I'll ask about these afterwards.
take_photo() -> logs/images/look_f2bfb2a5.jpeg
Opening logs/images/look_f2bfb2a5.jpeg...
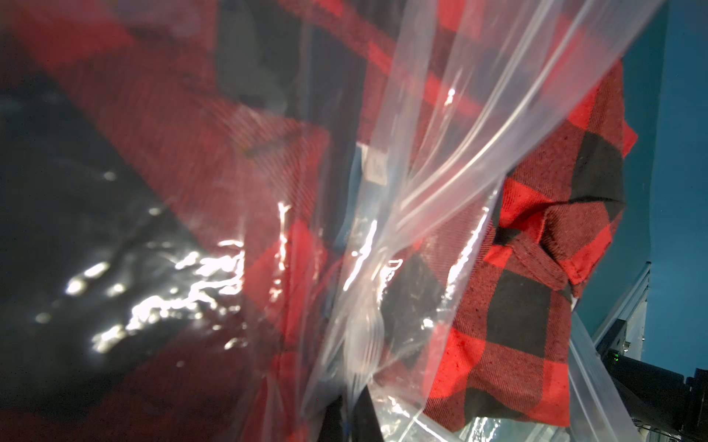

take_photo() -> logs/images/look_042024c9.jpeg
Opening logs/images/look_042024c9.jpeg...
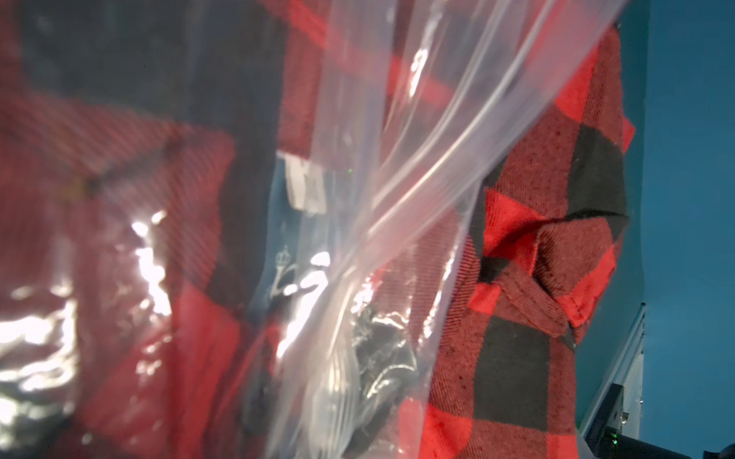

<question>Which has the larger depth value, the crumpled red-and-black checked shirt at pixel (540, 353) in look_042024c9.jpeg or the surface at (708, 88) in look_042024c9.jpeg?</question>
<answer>It's the surface at (708, 88) in look_042024c9.jpeg.</answer>
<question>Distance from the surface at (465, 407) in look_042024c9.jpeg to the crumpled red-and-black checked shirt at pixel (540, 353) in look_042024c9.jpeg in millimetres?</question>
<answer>It comes to 46 mm.</answer>
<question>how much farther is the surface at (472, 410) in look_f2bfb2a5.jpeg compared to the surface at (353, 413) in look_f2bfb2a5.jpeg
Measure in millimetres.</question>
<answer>Roughly 76 mm.</answer>
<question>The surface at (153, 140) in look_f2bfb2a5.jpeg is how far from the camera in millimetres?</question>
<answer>54 mm, roughly.</answer>
